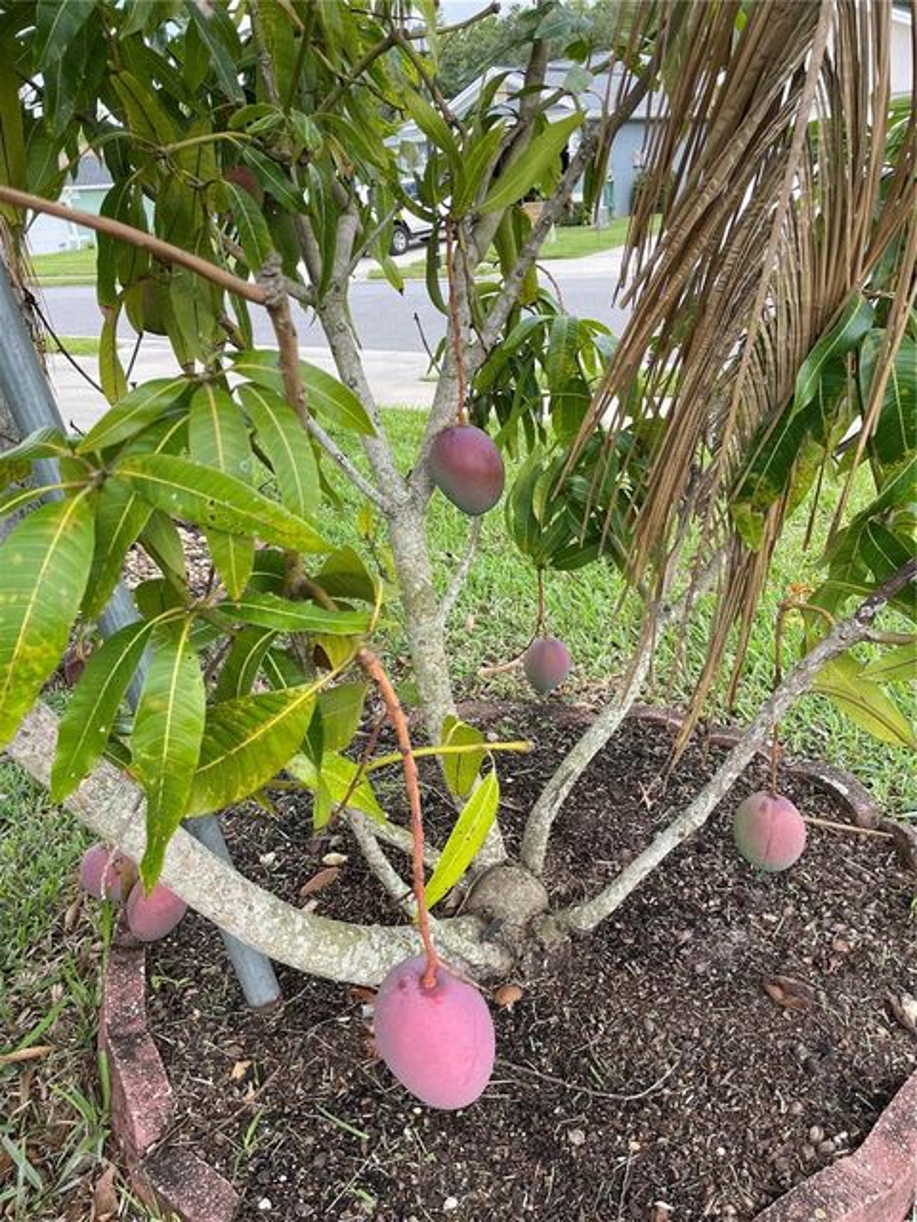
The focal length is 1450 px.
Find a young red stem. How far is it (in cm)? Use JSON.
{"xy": [415, 804], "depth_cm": 96.8}
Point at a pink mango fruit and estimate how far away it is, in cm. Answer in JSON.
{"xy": [434, 1035], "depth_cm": 103.2}
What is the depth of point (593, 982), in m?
1.271
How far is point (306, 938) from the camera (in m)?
1.146
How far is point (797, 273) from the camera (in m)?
1.010
